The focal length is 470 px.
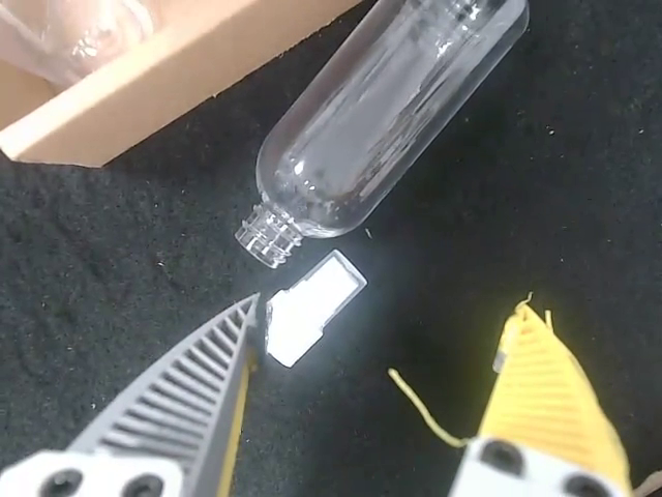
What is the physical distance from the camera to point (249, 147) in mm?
179

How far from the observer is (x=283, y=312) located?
0.17 metres

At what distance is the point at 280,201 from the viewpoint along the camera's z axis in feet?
0.50

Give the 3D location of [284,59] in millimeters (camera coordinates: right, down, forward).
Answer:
(-13, -69, 178)

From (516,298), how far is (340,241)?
0.07 meters

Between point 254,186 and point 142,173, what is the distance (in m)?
0.04

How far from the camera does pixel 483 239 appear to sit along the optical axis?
0.18 metres

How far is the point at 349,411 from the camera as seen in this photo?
0.600ft

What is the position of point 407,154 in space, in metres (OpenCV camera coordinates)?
(0.030, -0.030, 0.163)

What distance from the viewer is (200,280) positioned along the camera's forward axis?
7.14 inches

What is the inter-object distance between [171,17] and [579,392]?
17.8 cm

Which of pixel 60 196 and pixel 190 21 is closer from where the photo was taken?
pixel 190 21

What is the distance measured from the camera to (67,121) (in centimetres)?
11.7

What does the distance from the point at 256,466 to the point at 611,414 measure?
0.14 meters

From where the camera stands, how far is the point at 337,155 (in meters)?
0.15

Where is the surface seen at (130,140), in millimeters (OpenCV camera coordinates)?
(-67, -36, 167)

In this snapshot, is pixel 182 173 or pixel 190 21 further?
pixel 182 173

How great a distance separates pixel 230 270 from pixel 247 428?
6.2 centimetres

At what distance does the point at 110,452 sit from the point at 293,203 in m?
0.09

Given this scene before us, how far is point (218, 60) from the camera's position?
14.2cm
